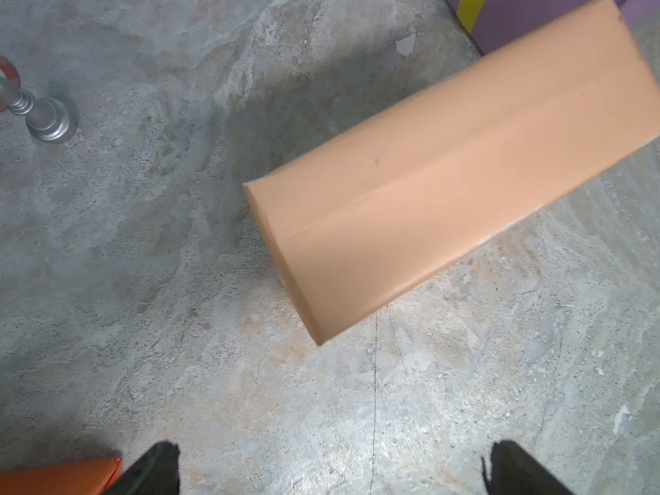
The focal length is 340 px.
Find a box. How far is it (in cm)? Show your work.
Position in the image: (395, 198)
Edge pixels: (277, 267), (648, 69)
Span in pixels = √((648 − 277)² + (267 − 69)²) = 421 px
True span ≈ 16.4 cm
Distance from the camera = focal length × true span ÷ span in pixels = 340 × 16.4 ÷ 421 = 13.2 cm
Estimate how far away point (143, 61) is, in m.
0.250
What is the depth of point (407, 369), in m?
0.247
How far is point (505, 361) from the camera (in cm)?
25.3
